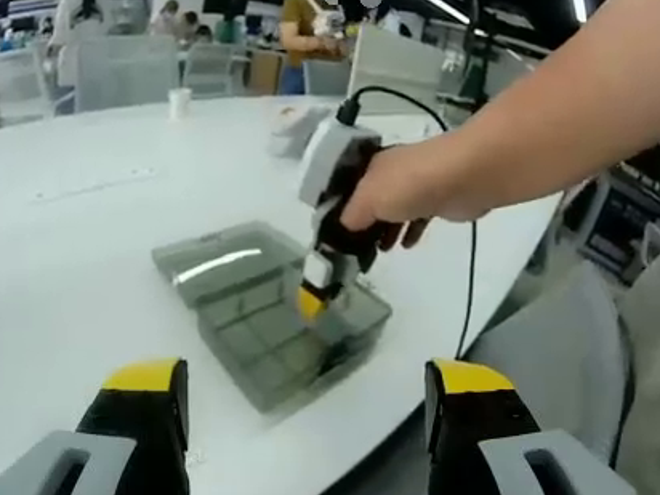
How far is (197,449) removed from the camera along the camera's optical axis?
22.3 cm

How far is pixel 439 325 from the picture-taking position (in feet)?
1.311

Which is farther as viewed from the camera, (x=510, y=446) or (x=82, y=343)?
(x=82, y=343)

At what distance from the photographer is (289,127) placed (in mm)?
241

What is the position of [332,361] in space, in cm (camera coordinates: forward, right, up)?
(29.6, 0.3, -10.3)

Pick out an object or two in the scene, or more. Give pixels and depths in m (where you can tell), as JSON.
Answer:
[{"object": "box", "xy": [258, 350], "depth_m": 0.322}, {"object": "white cup", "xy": [181, 103], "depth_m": 0.885}, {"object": "black cable", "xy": [471, 277]}]

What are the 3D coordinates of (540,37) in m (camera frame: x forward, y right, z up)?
(3.904, 3.504, 3.223)

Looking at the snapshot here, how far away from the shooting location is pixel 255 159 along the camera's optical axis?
715 millimetres

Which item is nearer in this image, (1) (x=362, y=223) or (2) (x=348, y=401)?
(1) (x=362, y=223)

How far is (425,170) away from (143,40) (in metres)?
1.322

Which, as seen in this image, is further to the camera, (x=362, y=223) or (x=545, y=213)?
(x=545, y=213)

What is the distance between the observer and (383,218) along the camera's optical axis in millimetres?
244

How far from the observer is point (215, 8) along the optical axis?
2.978m

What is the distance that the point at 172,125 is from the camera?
2.715ft

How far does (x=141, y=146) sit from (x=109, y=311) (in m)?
0.521

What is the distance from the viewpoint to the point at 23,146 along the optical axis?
56.9 cm

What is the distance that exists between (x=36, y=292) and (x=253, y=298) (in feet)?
0.887

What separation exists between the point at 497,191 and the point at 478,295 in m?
0.303
